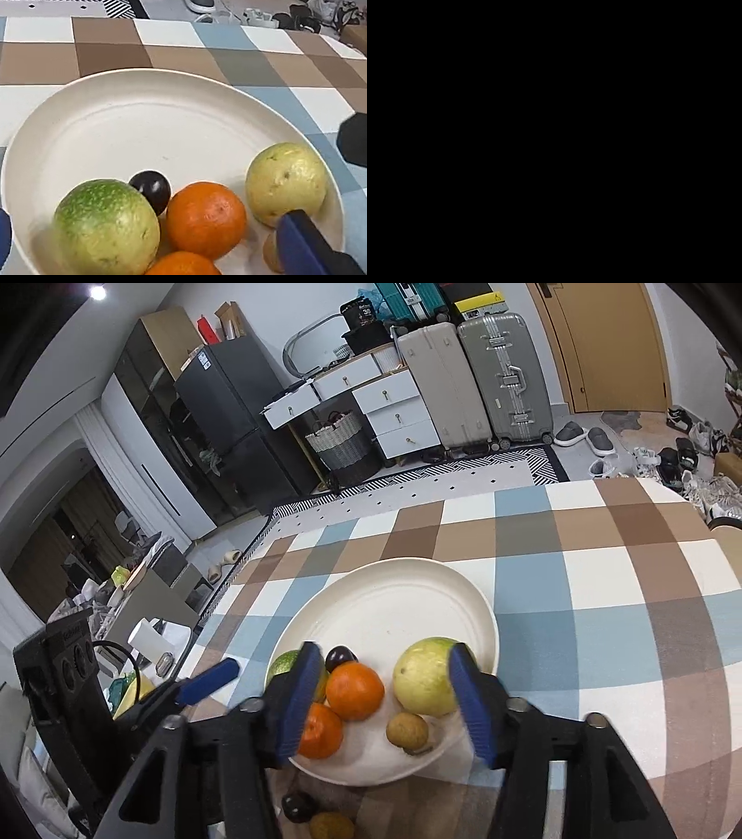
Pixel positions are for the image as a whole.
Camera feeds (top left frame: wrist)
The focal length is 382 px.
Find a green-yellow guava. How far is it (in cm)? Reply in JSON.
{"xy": [106, 234], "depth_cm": 15.8}
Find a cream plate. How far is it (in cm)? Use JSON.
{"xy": [92, 116], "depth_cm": 27.5}
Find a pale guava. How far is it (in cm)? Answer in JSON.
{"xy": [286, 182], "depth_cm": 20.9}
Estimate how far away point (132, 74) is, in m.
0.296
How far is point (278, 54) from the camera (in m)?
0.439
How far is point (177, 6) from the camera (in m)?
1.667
